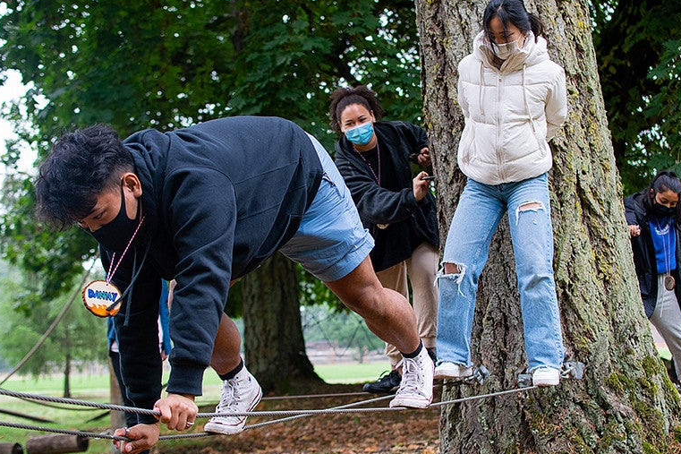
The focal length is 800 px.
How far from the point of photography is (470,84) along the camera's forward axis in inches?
148

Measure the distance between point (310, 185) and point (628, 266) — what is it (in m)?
2.04

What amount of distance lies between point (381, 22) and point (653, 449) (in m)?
6.30

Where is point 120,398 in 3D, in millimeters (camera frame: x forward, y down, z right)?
(7589, 1609, -2073)

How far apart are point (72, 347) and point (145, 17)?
18238mm

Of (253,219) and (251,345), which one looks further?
(251,345)

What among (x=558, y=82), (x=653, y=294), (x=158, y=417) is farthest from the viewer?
(x=653, y=294)

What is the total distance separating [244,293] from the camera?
10386mm

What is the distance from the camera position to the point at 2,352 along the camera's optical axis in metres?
27.0

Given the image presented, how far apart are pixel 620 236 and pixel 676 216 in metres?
2.12

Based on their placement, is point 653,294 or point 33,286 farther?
point 33,286

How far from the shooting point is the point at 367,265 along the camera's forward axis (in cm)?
316

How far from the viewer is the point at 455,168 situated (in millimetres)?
4175

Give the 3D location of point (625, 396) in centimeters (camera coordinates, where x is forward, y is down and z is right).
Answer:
(372, 78, 132)

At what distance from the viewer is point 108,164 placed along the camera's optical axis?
2.39 meters

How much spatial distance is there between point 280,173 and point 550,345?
60.2 inches

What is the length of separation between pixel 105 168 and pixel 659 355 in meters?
2.91

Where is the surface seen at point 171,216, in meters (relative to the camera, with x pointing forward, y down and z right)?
(2.45, -0.03, -0.51)

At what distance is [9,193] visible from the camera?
13.8 m

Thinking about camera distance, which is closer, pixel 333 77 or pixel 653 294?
pixel 653 294

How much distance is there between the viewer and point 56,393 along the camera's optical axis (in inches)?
1110

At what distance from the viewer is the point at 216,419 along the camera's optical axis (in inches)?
122

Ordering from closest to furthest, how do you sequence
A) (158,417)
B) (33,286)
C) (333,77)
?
(158,417) < (333,77) < (33,286)
